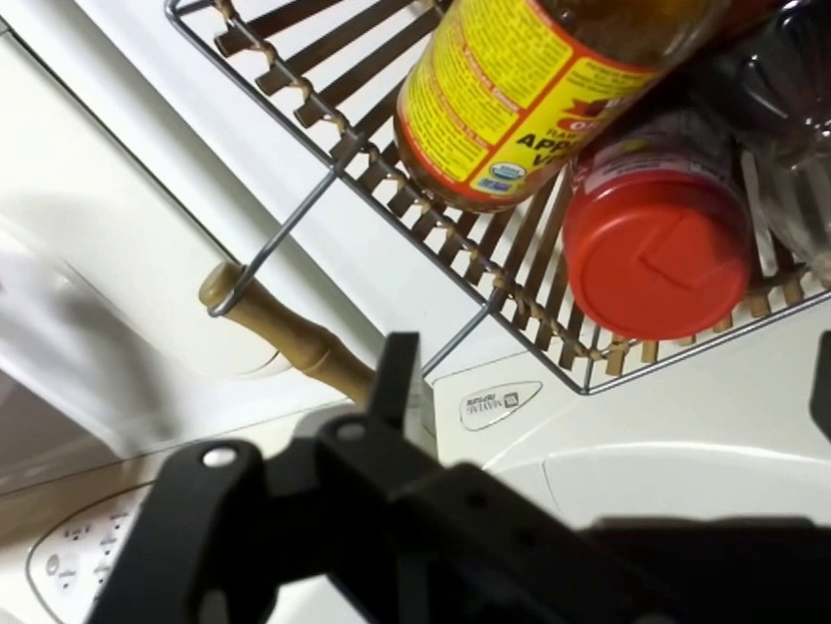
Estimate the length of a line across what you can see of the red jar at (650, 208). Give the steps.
Actual span ≈ 7.5 cm
Edges: (633, 128), (678, 339)
Apparent span = √((678 - 633)² + (339 - 128)²) = 216 px
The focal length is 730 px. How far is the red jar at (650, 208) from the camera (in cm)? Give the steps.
Distance from the camera = focal length × actual span / apparent span = 730 × 7.5 / 216 = 25.3 cm
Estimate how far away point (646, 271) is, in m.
0.244
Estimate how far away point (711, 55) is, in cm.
25.1
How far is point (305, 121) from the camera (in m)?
0.286
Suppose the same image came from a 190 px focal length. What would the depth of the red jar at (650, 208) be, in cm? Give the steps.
Distance from the camera = focal length × actual span / apparent span = 190 × 7.5 / 216 = 6.6 cm
